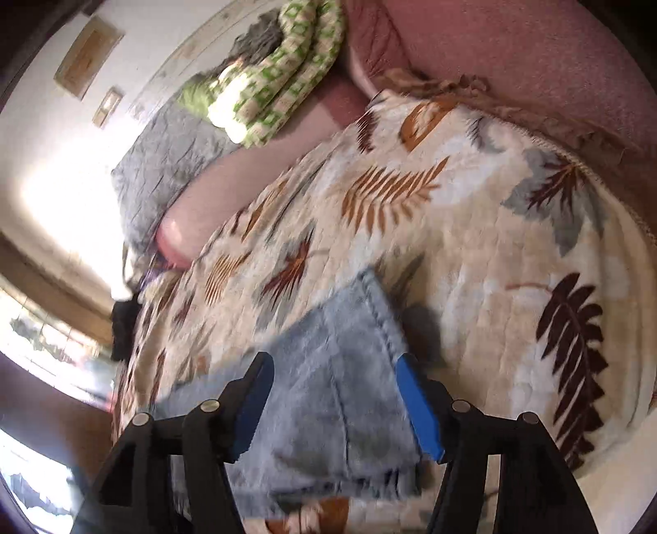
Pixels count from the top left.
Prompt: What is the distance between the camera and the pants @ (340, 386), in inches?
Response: I'd say 7.6 inches.

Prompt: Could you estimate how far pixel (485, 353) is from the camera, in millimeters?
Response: I'd estimate 156 millimeters.

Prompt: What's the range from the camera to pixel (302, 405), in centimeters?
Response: Looks like 20.2 centimeters.

